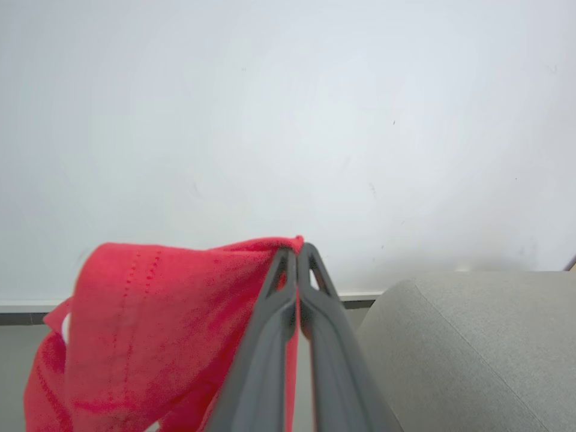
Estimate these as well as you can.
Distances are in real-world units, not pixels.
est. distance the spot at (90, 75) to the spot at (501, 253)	1304 millimeters
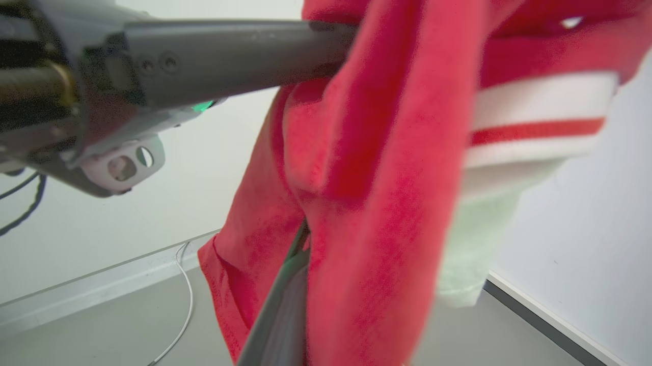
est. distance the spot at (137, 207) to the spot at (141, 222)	39 millimeters
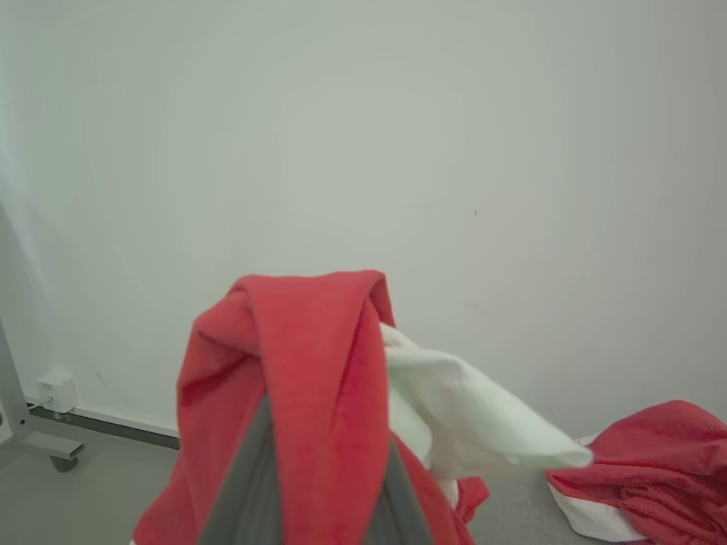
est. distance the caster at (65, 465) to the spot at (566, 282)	1138 millimeters
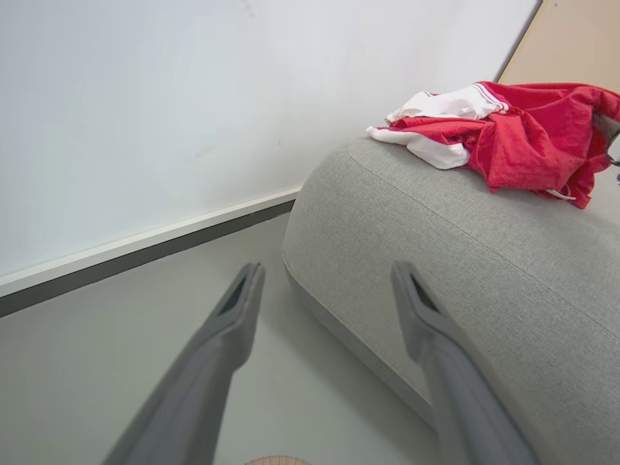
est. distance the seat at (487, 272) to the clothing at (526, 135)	203 millimeters
